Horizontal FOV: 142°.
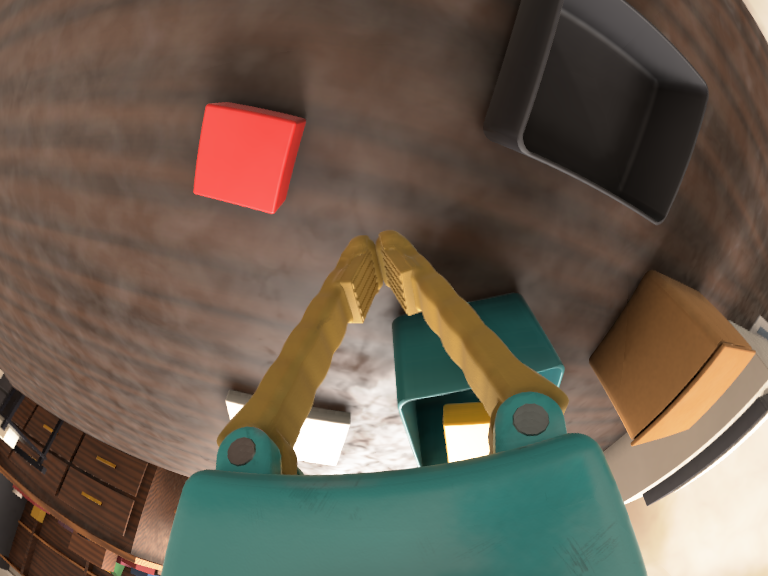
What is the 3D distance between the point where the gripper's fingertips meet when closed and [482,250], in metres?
0.10

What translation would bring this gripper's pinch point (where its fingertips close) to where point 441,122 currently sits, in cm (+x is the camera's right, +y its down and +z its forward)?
(4.0, -9.0, 0.4)

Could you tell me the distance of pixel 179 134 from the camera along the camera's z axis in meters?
0.17

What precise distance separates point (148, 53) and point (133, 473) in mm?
2341

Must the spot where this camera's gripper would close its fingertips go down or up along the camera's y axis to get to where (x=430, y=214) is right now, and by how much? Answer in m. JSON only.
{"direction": "up", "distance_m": 0.035}

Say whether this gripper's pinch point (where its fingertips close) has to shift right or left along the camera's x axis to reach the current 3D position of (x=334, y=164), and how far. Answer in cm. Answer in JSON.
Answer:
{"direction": "left", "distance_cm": 3.0}

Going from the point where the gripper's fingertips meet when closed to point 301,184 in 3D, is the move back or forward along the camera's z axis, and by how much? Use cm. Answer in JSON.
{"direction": "forward", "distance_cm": 2.5}

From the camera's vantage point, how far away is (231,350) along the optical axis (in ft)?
0.95

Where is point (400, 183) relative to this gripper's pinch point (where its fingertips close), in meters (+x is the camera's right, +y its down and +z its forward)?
(0.014, -0.054, 0.028)

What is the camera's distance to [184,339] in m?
0.28

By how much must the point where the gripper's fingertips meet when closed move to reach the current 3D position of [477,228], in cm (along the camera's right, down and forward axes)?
(7.3, -2.7, 4.7)

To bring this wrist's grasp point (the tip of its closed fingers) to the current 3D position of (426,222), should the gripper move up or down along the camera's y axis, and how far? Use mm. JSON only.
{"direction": "up", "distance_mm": 30}

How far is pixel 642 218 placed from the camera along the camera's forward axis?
21.5 cm

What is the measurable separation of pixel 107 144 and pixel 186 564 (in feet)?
0.94

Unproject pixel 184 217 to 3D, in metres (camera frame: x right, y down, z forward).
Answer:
(-0.159, -0.056, 0.208)

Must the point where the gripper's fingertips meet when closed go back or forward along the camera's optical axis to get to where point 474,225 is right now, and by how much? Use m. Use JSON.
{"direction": "forward", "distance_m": 0.046}

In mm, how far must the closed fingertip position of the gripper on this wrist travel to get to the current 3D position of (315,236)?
71

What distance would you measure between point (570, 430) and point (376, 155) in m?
0.52

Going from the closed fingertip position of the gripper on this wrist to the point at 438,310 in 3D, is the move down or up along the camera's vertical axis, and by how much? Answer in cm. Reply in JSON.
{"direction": "down", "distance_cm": 2.6}

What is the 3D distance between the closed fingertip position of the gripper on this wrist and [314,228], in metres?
0.07
